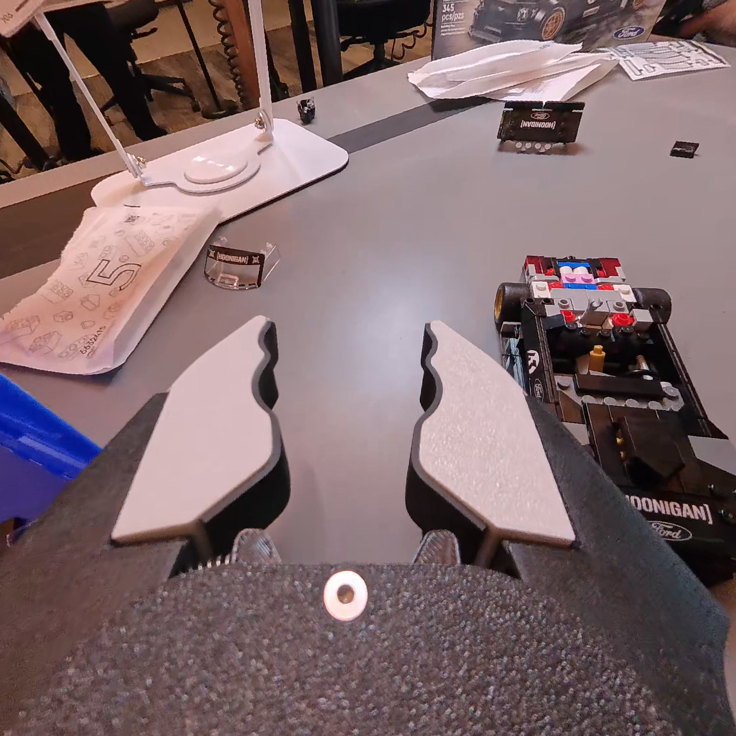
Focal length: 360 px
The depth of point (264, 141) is 363 millimetres.
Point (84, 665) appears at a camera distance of 43 millimetres.
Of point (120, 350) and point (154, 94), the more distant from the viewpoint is point (154, 94).
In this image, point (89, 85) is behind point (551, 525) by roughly 2652 millimetres.
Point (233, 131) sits 391 millimetres from the camera.
